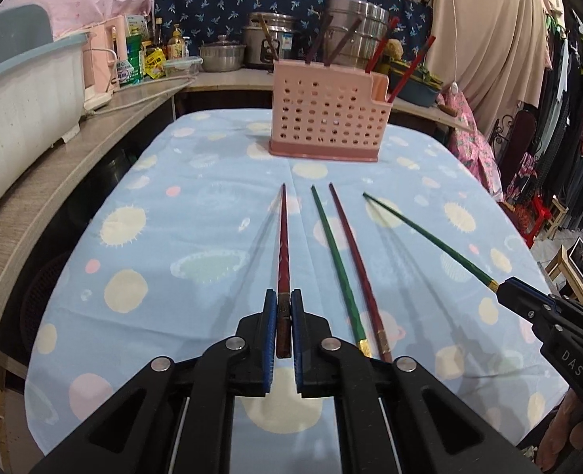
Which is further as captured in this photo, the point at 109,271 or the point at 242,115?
the point at 242,115

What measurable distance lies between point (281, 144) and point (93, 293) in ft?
1.056

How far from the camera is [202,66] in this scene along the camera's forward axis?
2.426 ft

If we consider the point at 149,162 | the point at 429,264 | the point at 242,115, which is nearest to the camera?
the point at 429,264

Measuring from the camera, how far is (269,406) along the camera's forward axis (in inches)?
5.43

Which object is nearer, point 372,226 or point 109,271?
point 109,271

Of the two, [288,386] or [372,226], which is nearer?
[288,386]

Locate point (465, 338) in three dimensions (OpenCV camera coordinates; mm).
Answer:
(172, 100, 178)

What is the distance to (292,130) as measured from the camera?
339mm

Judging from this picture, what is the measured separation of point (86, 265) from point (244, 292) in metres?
0.179

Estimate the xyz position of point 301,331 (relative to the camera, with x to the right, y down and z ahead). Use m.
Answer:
(0.004, 0.035, 0.086)

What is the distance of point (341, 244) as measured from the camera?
0.817 feet

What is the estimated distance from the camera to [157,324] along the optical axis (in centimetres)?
16.7

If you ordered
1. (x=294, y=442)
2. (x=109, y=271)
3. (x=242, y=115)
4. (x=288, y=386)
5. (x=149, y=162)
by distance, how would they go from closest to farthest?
(x=294, y=442) < (x=288, y=386) < (x=109, y=271) < (x=149, y=162) < (x=242, y=115)

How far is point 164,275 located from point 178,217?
0.079 meters

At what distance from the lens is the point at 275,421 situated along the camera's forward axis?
13.1cm

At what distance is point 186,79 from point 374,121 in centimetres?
53.8

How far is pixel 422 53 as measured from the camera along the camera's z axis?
23.7cm

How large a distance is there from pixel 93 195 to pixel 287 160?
1.571ft

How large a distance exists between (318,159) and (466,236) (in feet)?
0.831

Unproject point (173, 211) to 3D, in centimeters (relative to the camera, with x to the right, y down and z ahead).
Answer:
(-13.7, -2.9, 25.7)

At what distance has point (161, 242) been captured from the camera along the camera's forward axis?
8.89 inches

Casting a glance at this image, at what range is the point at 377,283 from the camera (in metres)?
0.219
